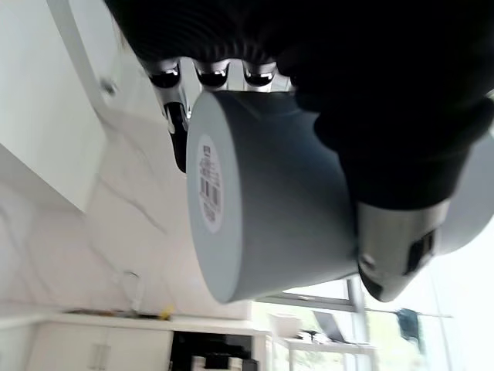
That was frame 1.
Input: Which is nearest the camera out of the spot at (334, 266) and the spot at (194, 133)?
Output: the spot at (334, 266)
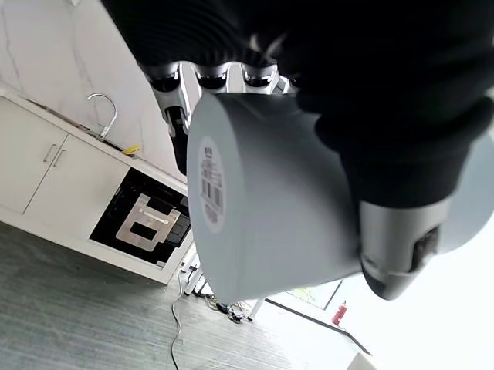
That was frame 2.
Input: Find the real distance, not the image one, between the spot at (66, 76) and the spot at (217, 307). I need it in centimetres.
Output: 219 cm
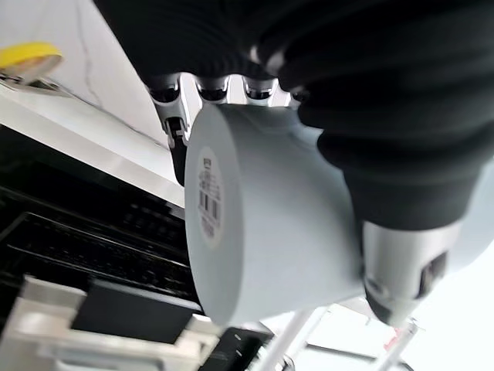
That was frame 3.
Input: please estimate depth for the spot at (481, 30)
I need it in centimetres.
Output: 4 cm
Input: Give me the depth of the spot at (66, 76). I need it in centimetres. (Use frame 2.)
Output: 184 cm
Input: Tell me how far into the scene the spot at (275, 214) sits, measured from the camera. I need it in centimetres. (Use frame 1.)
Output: 7 cm
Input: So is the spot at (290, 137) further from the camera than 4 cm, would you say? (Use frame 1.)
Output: yes
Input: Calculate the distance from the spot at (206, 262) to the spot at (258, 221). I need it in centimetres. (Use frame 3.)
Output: 4 cm
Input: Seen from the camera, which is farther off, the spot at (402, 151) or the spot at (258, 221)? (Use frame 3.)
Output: the spot at (258, 221)
